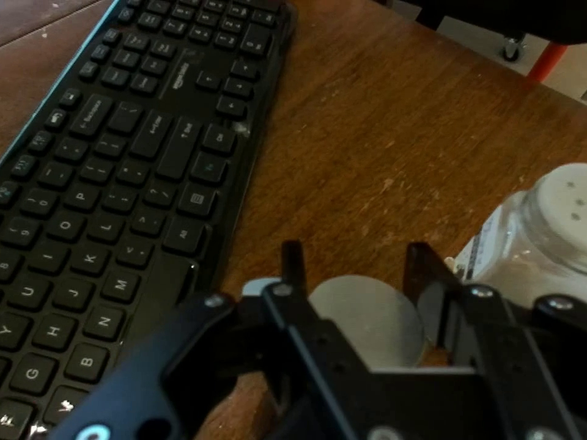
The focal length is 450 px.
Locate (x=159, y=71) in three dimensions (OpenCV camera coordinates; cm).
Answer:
(-8.9, -9.8, 29.2)

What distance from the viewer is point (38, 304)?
19.8 centimetres

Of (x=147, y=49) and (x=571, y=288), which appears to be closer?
(x=571, y=288)

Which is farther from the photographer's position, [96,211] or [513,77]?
[513,77]

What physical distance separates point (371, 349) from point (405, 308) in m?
0.02

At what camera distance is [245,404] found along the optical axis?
0.21 m

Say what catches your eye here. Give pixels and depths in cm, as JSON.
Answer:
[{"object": "counter", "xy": [452, 111], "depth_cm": 33.5}, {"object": "black keyboard", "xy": [98, 220], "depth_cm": 22.6}]

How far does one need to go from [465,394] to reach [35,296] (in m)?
0.19

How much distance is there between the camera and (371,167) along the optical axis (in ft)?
0.97

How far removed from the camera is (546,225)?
154mm

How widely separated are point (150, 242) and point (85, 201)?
0.04m

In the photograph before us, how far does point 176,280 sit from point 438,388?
15.1cm

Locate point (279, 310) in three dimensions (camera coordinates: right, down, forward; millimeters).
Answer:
(-4, 23, 114)

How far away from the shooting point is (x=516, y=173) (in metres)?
0.31

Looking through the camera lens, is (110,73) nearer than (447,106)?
Yes

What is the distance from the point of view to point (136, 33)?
1.012 feet

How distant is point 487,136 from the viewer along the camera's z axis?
0.32 meters

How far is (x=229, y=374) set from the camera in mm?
117
